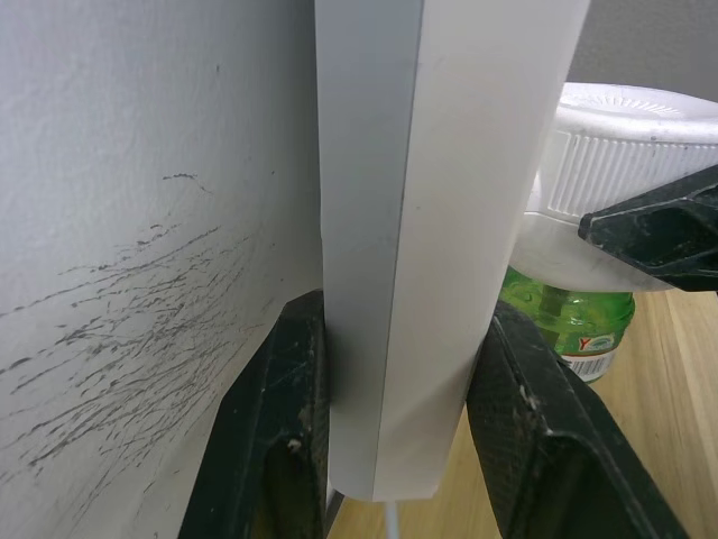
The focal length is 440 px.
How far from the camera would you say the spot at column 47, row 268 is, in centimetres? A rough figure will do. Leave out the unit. 6
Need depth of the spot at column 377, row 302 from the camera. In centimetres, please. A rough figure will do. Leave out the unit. 7
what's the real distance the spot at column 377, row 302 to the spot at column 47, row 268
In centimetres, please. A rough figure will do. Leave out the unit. 5
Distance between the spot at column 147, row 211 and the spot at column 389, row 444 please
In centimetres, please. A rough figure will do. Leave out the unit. 6
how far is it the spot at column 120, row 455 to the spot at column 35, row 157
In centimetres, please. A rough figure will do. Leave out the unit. 6
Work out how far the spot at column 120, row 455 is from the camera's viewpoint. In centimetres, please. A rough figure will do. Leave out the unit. 9
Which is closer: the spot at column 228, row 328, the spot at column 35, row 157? spot at column 35, row 157
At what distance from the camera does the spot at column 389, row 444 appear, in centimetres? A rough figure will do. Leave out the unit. 9
